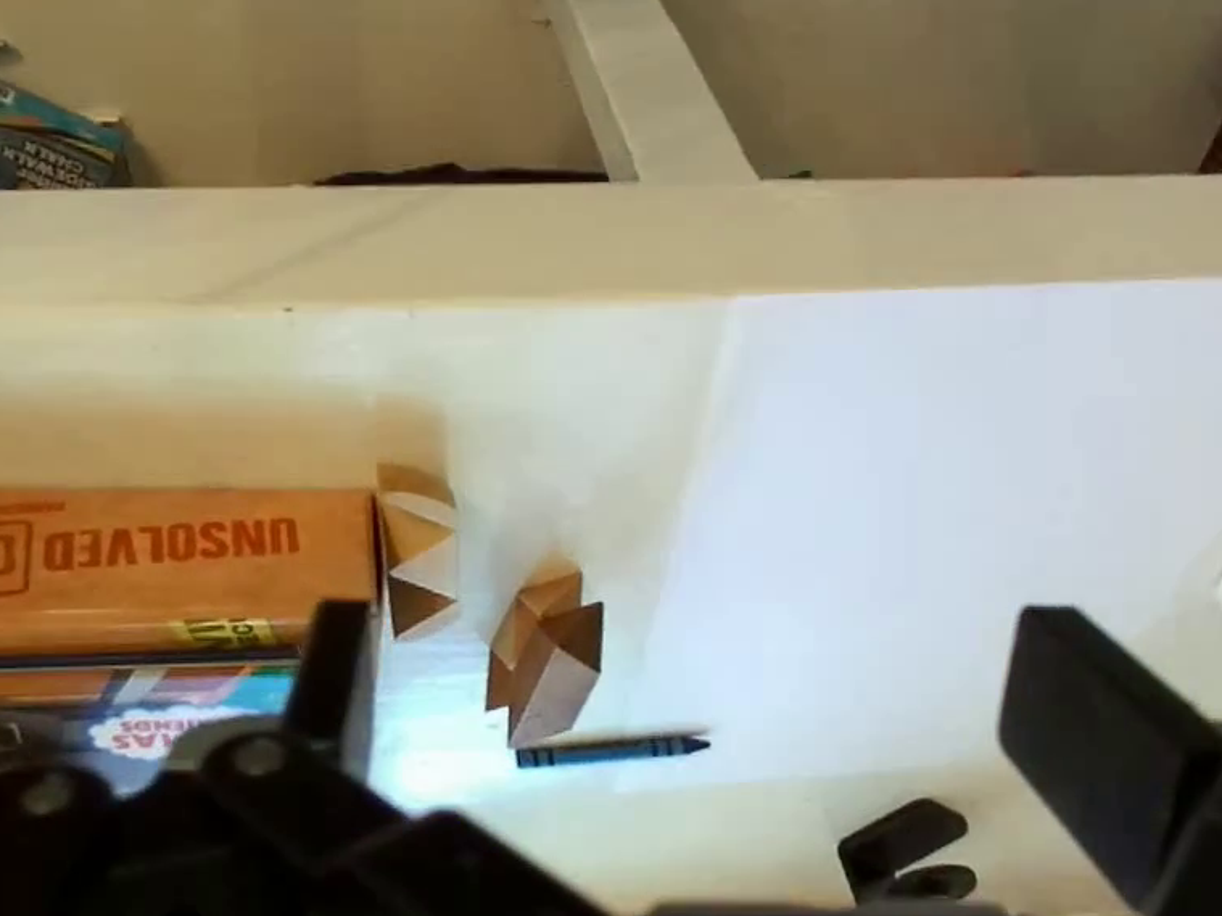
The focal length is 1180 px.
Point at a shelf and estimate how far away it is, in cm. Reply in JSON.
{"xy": [293, 79], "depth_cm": 69.2}
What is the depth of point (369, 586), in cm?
35.5
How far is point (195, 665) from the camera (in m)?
0.348
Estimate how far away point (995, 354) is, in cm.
37.4
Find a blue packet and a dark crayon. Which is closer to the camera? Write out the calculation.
Blue packet: pixel (28, 132), depth: about 66.6 cm
Dark crayon: pixel (614, 752), depth: about 51.5 cm
Depths: 51.5 < 66.6
Answer: dark crayon
